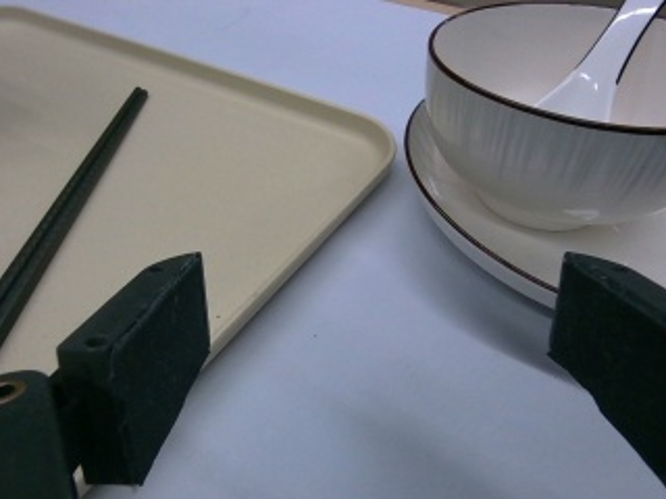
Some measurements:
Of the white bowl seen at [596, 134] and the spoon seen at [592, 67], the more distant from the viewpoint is the spoon.
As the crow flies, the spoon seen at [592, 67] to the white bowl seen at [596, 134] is 85mm.
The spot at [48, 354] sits 148mm from the camera.
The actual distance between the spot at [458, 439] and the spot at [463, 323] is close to 42mm.
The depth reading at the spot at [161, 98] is 277mm.
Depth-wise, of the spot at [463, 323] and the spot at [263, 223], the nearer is the spot at [463, 323].
